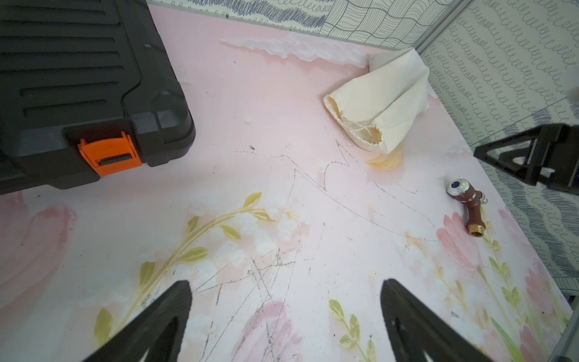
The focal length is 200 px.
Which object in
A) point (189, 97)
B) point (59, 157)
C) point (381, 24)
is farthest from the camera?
point (381, 24)

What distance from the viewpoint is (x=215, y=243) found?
9.08 inches

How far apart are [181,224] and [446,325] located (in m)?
0.23

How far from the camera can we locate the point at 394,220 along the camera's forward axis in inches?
13.64

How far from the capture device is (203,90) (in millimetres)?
306

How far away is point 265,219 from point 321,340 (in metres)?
0.14

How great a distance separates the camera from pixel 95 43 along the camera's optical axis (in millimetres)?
188

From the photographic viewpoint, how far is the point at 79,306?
6.83 inches

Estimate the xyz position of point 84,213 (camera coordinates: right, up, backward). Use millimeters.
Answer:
(-197, -34, -199)

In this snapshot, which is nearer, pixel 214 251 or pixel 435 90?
pixel 214 251

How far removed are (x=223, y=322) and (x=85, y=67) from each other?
0.26m

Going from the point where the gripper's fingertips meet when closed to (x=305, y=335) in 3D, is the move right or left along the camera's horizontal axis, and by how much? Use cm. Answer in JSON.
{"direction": "right", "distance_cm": 2.2}

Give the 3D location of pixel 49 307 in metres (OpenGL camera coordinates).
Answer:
(-0.195, -0.102, -0.167)

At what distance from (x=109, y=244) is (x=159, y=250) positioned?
0.144 ft

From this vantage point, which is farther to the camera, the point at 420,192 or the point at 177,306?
the point at 420,192

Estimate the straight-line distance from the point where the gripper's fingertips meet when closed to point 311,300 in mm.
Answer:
177

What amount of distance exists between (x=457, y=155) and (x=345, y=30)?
0.42 metres

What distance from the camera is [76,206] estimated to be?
0.651 feet

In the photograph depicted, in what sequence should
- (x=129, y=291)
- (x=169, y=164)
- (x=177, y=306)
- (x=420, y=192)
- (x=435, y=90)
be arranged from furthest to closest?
(x=435, y=90) → (x=420, y=192) → (x=169, y=164) → (x=129, y=291) → (x=177, y=306)

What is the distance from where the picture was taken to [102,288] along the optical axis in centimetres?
18.3

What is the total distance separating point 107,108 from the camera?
169 mm

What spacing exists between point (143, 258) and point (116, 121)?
0.12 metres

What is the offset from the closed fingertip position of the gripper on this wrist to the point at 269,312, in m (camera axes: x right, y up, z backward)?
(-0.018, -0.091, -0.128)

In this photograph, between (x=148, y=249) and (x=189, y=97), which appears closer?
(x=148, y=249)

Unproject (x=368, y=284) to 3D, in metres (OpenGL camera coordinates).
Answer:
(0.114, -0.140, -0.281)

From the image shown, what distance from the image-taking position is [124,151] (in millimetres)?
184

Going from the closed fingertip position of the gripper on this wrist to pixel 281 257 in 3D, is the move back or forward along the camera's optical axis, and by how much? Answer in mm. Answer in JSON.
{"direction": "forward", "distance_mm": 157}
